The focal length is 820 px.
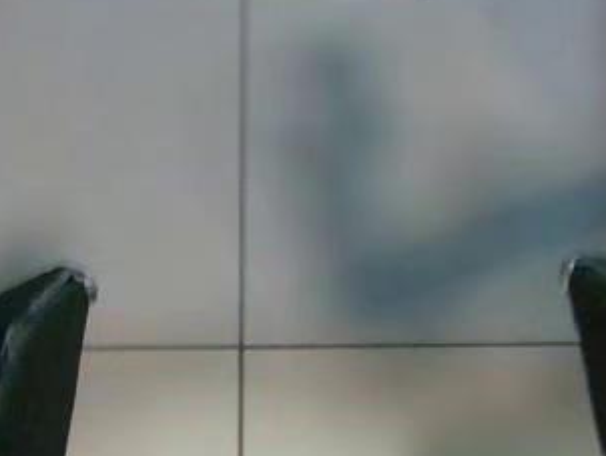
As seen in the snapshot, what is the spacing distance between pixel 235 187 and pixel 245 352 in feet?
0.55

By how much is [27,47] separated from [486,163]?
50.6 cm

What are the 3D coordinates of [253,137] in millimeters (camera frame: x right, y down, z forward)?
(-51, -93, 838)

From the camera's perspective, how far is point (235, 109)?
84.9 centimetres

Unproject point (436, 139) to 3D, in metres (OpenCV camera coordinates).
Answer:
(0.138, -0.092, 0.843)

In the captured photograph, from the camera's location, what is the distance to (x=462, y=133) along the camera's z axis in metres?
0.85

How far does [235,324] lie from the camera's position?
0.76 meters

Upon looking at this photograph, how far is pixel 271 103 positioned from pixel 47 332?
77.2 centimetres

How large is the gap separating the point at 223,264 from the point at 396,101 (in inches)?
9.94

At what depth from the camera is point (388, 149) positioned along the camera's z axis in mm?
838

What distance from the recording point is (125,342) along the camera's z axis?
0.76m

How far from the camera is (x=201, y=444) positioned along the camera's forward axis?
71.6 cm

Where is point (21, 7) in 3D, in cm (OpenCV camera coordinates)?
(-31.3, -24.5, 89.4)

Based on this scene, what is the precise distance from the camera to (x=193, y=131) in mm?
839

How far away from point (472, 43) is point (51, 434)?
2.772 ft

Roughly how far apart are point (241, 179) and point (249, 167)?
0.02 metres

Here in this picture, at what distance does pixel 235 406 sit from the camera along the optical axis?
728mm

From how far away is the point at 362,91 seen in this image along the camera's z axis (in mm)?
860
